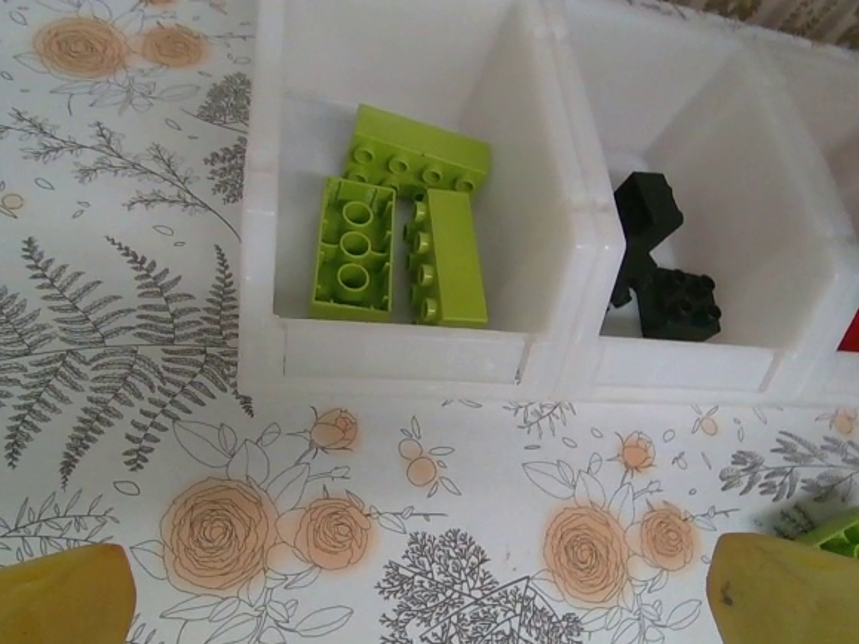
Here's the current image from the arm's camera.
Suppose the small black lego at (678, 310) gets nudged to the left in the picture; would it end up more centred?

yes

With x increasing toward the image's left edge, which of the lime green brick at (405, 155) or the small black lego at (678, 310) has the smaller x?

the small black lego

